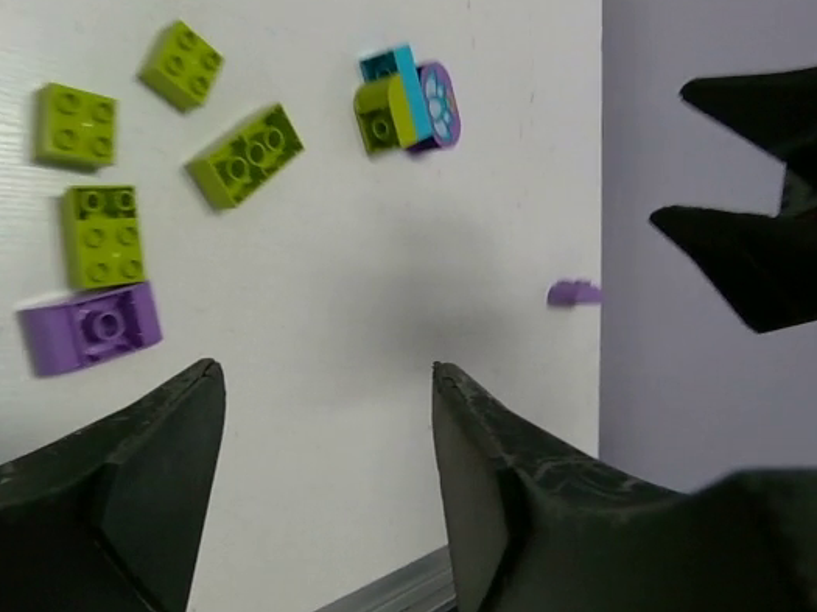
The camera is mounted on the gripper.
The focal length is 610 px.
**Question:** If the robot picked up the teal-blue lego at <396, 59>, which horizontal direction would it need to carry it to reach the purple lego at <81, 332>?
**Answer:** left

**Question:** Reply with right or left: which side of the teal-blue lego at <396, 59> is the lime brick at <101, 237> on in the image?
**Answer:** left

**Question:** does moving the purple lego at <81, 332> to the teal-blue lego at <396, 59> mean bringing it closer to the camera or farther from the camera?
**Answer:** farther

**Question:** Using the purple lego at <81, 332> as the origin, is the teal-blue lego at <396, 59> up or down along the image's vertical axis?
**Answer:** up

